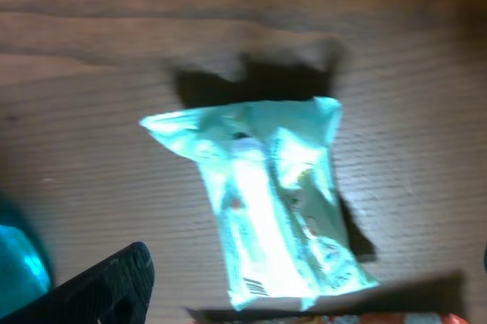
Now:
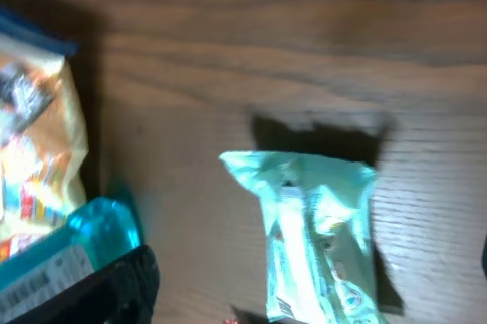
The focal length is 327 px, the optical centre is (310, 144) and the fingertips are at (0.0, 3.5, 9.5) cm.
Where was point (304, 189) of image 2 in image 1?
[261, 137]
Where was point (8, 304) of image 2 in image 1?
out of view
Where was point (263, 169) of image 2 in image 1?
[202, 128]
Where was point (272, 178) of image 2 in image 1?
[216, 135]
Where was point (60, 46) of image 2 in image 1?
out of view
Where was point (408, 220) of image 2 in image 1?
[370, 158]
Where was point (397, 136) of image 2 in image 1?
[348, 66]
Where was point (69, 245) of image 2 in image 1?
out of view
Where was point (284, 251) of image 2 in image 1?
[246, 219]
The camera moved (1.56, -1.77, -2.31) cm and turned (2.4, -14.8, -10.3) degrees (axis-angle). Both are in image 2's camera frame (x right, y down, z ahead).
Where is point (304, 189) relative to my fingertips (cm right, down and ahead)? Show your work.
Match in image 1: (261, 137)
Lens distortion: small
With the camera's turn undone = (261, 137) rotated by (-2.4, 14.8, 10.3) degrees = (346, 150)
Disparity in x = 346 - 304 = 42 px
Pixels from centre = 346 - 310 = 36 px
Depth = (focal length * move right - pixels from centre * move ahead) / disparity = (327 * 1.56 - 36 * (-2.31)) / 42 = (510.12 - (-83.16)) / 42 = 593.28 / 42 = 14.1 cm
Right of the camera = (x - centre x) * depth / focal length = (304 - 310) * 14.1 / 327 = -0.3 cm
Down from the camera = (y - centre y) * depth / focal length = (189 - 144) * 14.1 / 327 = 1.9 cm
Offset = (right, down, depth) - fingertips = (-0.3, 1.9, 14.1) - (0.0, 3.5, 9.5) = (-0.3, -1.6, 4.6) cm
Between the fingers? no
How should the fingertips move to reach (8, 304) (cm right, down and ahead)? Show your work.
Match in image 1: out of view, so can't triangulate
Depth ~ 17.8 cm
Right of the camera ~ -16.6 cm
Down from the camera ~ 8.8 cm
Offset = (right, down, depth) - fingertips = (-16.6, 8.8, 17.8) - (0.0, 3.5, 9.5) = (-16.6, 5.3, 8.3) cm
Between the fingers? no
